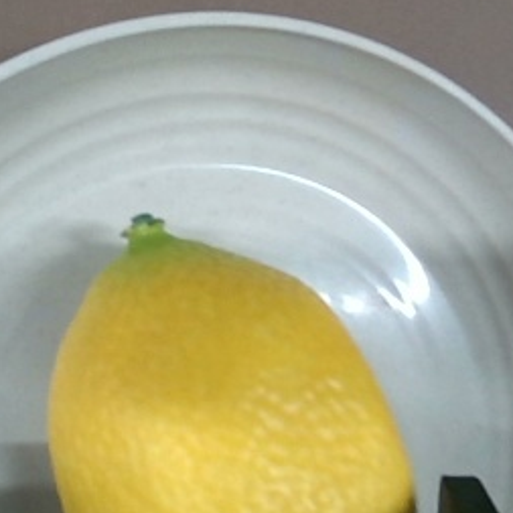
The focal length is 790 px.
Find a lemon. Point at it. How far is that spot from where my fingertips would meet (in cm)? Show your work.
Where the fingertips would meet: pixel (208, 512), depth ≈ 16.4 cm
Lemon: pixel (232, 441), depth ≈ 12.0 cm
Forward = object depth − fingertip depth = 12.0 − 16.4 = -4.4 cm
Right of the fingertips ≈ 0.6 cm
Down from the fingertips ≈ -2.8 cm
Total distance = √(forward² + right² + down²) = √((-4.4)² + 0.6² + (-2.8)²) = 5.2 cm
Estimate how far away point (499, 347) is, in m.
0.195
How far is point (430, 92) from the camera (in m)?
0.176
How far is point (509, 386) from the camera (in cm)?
19.6
